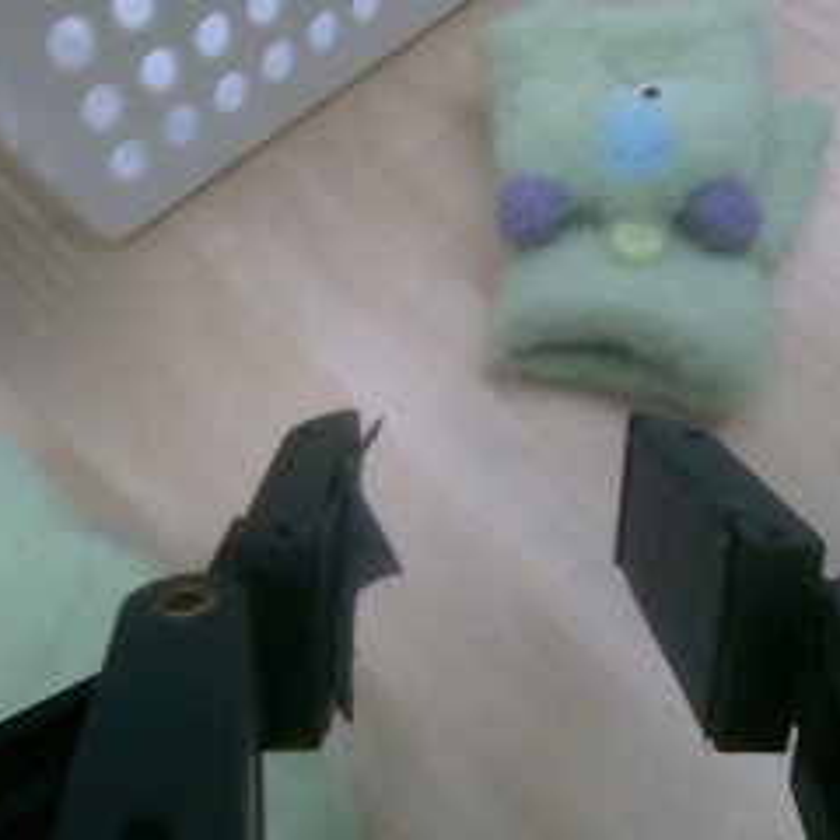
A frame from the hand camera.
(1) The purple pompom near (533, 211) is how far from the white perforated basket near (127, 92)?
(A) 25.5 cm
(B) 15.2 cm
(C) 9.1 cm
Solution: C
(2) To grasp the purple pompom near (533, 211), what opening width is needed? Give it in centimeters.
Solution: 1.5 cm
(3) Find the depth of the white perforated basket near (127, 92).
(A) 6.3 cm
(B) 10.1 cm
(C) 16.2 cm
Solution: C
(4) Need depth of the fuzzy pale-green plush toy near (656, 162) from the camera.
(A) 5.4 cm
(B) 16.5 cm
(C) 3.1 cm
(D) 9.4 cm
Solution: B
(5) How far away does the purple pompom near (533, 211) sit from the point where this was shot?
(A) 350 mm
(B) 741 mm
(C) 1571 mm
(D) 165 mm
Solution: D
